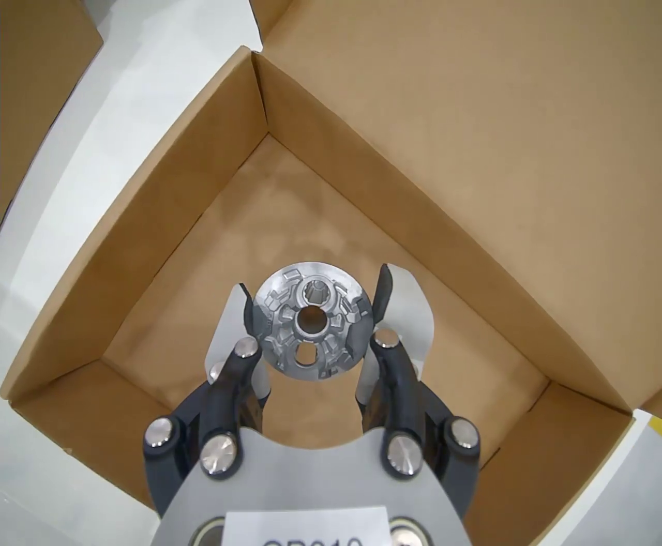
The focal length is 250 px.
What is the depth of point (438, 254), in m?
0.156
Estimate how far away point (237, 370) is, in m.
0.079
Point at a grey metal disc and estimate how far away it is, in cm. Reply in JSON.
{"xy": [313, 327], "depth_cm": 11.2}
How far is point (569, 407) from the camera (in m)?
0.187
